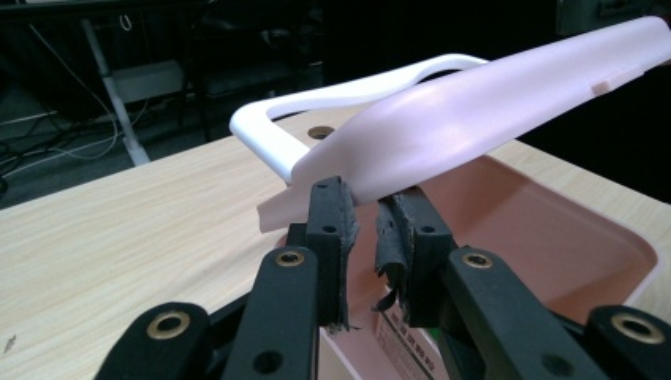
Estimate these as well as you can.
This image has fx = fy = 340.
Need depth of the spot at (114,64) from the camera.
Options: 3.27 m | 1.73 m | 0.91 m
1.73 m
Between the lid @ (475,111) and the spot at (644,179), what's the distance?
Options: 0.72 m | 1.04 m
1.04 m
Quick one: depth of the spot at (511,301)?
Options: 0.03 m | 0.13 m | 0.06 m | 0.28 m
0.06 m
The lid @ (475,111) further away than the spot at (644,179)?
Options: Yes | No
No
